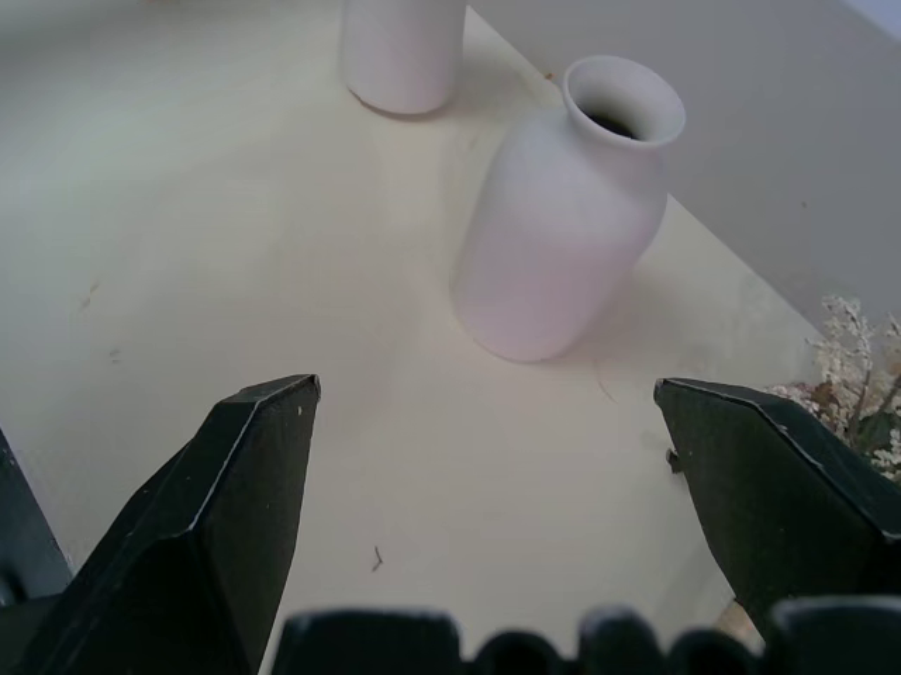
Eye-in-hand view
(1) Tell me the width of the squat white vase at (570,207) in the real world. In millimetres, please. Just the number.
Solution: 73
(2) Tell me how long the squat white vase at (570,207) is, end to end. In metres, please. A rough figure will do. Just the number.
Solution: 0.15
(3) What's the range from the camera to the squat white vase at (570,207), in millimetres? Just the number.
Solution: 218
